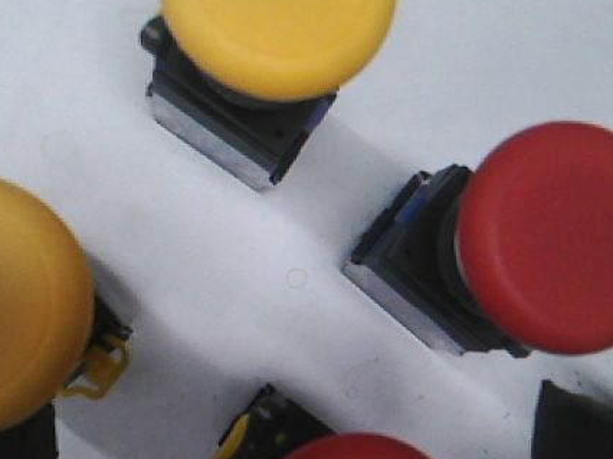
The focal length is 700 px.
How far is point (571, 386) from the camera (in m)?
0.187
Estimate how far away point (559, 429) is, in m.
0.100
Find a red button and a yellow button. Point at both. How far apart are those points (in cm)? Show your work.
Red button: pixel (570, 235), depth ≈ 11.6 cm
Yellow button: pixel (279, 33), depth ≈ 10.8 cm
Difference in the image plane ≈ 5.6 cm
Depth difference = 11.6 - 10.8 = 0.8 cm
Total distance = sqrt(difference in the image plane^2 + depth difference^2) = sqrt(5.6^2 + 0.8^2) = 5.7 cm
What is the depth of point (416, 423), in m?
0.186
